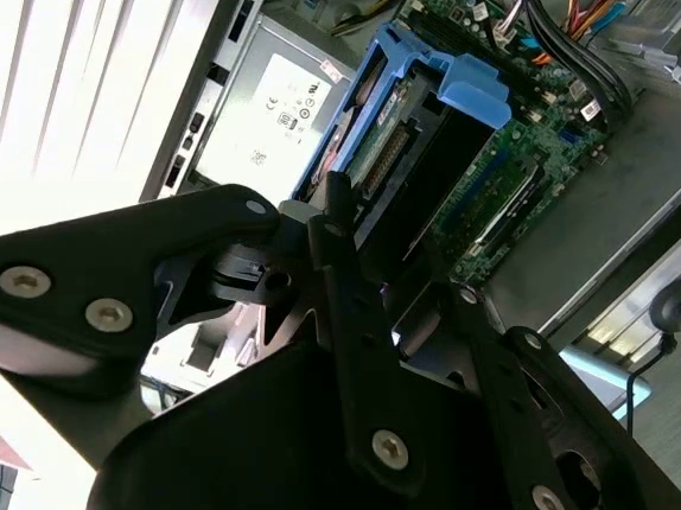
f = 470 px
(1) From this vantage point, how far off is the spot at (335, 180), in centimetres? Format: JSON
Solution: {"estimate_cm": 14.4}
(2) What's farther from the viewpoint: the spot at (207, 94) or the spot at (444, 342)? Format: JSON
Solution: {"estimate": "spot at (207, 94)"}
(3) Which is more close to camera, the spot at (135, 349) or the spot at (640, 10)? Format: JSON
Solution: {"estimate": "spot at (135, 349)"}
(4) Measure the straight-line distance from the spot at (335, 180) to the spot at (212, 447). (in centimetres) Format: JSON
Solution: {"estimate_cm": 9.6}
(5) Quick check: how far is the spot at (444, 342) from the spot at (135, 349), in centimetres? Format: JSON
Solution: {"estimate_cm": 7.2}
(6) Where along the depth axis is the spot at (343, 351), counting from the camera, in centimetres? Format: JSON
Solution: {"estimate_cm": 7.8}
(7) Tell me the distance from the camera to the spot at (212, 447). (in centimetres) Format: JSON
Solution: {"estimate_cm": 6.2}
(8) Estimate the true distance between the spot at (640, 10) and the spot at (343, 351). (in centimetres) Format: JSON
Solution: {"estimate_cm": 39.8}
